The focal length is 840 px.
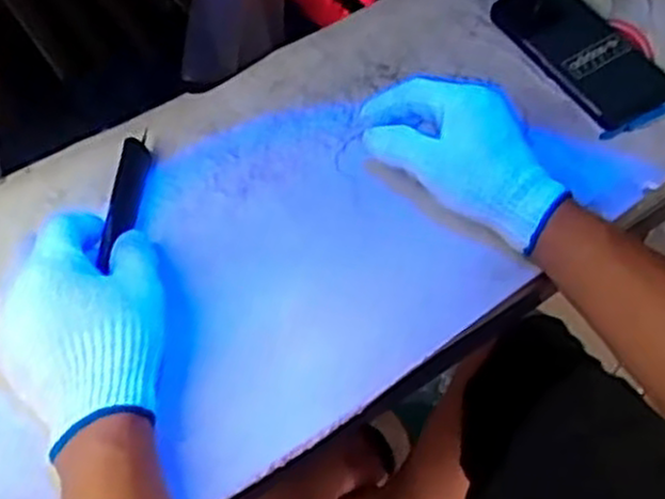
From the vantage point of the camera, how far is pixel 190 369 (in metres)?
0.563

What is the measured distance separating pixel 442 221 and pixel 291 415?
7.47 inches

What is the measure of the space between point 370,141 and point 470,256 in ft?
0.378

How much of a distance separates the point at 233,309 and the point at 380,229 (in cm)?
13.0

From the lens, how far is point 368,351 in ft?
1.932

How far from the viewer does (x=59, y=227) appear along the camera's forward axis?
1.782 feet

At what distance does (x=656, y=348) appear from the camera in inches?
21.79

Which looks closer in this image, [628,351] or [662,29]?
[628,351]

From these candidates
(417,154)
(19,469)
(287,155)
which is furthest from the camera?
(287,155)

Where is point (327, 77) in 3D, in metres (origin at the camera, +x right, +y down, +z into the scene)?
(-0.005, -0.147, 0.719)

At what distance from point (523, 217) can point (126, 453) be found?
12.02 inches

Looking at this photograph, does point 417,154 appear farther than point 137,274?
Yes

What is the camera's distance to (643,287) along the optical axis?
55.4cm

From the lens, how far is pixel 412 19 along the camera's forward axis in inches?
29.69

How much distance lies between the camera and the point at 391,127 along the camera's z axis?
62.8 centimetres

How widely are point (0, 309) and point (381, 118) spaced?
298mm

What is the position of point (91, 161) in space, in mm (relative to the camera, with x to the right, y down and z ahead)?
(-184, -67, 650)

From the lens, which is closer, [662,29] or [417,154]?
[417,154]

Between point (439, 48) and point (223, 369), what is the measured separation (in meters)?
0.356

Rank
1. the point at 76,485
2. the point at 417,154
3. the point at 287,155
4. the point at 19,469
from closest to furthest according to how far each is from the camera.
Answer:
the point at 76,485 < the point at 19,469 < the point at 417,154 < the point at 287,155

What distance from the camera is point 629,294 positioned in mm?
558

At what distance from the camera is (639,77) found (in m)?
0.708

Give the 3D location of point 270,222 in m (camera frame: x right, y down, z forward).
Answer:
(-0.047, -0.020, 0.643)
